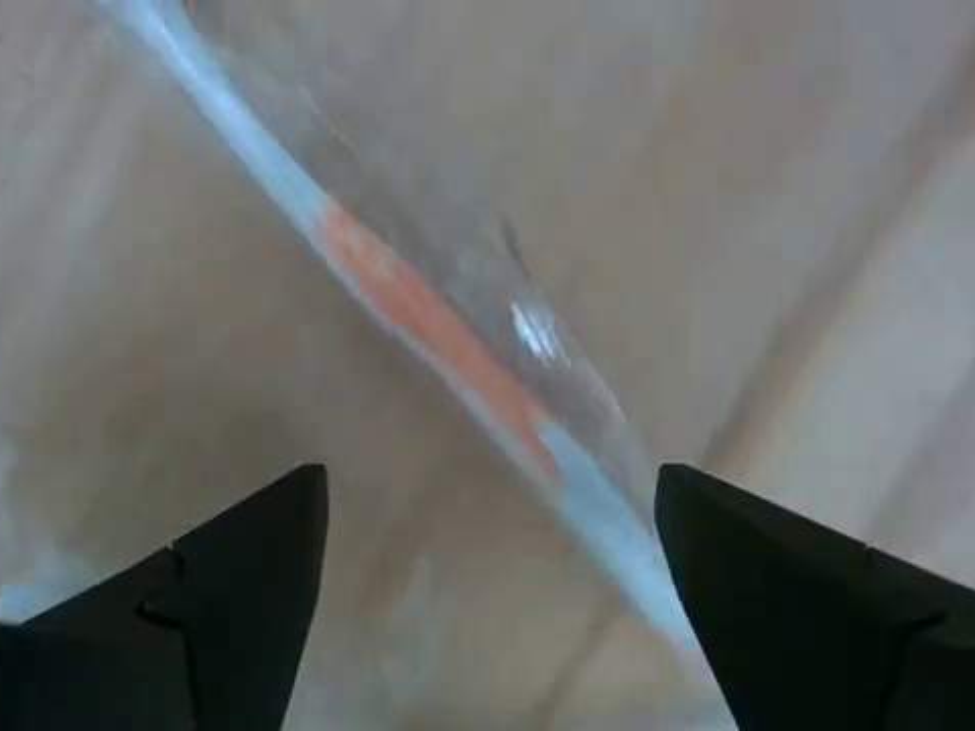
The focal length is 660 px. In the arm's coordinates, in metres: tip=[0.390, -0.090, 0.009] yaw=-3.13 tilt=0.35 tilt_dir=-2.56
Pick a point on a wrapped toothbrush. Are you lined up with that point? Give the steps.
Wrapped toothbrush: pixel (437, 336)
Going straight down, the gripper lands at: (462, 463)
Gap right in the picture ≈ -0.006 m
Gap up in the picture ≈ 0.024 m
Picture right, in the arm's axes = (cos(yaw), sin(yaw)) = (cos(-3.13), sin(-3.13)) = (-1.000, -0.012)
Picture up, in the arm's axes = (-sin(yaw), cos(yaw)) = (0.012, -1.000)
Move = gap right × picture right + gap up × picture up = -0.006 × (-1.000, -0.012) + 0.024 × (0.012, -1.000) = (0.006, -0.024) m
New position = tip + move = (0.390, -0.090) + (0.006, -0.024) = (0.396, -0.114) m
Distance to move = √(0.006² + (-0.024)²) = 0.025 m
Lined up (within 0.02 m)? 0.025 ≥ 0.02, so no
